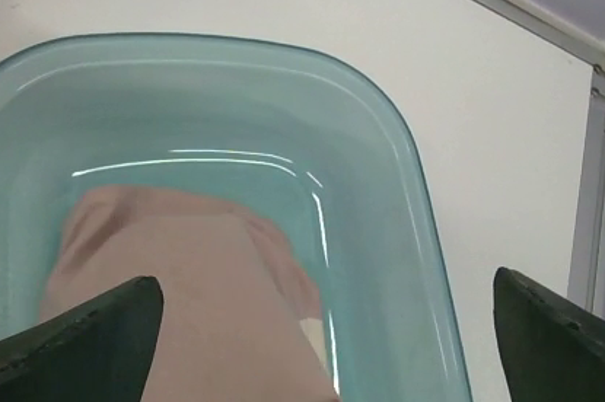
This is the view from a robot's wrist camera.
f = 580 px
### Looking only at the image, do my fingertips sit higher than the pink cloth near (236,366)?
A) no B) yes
B)

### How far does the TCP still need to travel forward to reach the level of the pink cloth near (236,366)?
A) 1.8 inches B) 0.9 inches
A)

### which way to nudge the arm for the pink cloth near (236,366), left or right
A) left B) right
A)

